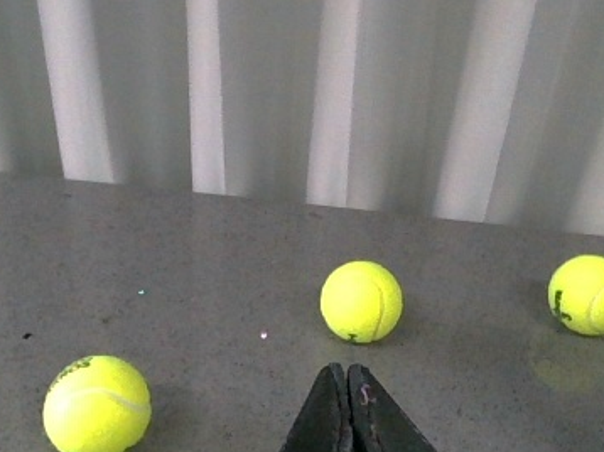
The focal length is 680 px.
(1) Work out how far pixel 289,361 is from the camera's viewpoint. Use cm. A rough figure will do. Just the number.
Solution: 53
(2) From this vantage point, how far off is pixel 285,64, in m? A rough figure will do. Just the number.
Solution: 0.71
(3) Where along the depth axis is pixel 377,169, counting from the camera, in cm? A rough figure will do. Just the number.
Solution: 74
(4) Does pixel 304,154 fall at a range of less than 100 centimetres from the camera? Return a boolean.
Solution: true
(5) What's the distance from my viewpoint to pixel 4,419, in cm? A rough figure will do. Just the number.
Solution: 45
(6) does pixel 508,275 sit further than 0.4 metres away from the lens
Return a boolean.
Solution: true
